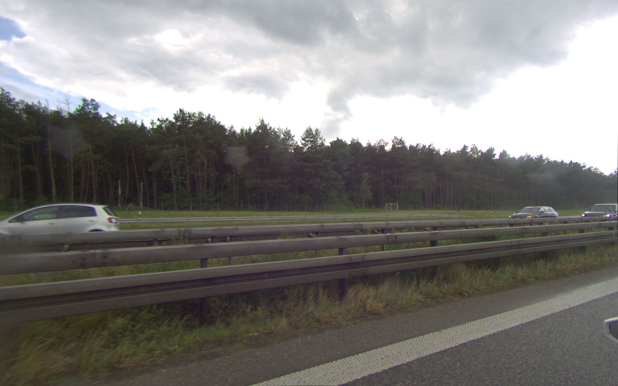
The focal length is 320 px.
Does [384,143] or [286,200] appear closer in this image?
[286,200]

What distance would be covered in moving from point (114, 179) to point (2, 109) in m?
16.5

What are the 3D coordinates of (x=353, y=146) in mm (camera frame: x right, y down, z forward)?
(9373, -10399, 69997)

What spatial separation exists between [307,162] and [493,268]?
153 feet

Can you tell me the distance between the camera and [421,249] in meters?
5.20

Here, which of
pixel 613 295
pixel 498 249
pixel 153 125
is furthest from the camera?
pixel 153 125

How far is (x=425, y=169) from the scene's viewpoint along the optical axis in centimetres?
6800

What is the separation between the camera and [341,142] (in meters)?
71.0

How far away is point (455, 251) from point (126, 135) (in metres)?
47.3

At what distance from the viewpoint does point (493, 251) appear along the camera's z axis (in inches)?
241

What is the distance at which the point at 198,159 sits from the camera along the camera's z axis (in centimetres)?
4638

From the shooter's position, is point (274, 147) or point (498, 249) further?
point (274, 147)

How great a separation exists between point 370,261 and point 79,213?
10.9 meters

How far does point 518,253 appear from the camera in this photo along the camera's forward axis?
7242mm

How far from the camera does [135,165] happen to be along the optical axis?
2064 inches

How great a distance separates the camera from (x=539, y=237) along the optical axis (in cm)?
703

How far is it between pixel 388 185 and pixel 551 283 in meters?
69.9

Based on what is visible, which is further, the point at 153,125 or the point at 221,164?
the point at 221,164

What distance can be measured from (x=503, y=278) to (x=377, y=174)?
60.3 meters

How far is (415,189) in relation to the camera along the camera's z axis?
222ft

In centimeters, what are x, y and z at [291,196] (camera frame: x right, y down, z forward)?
(-377, 21, 6051)

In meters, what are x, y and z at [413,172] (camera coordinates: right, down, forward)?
(21.75, -4.72, 67.27)

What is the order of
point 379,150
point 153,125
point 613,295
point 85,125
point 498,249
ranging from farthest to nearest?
point 379,150 → point 153,125 → point 85,125 → point 498,249 → point 613,295
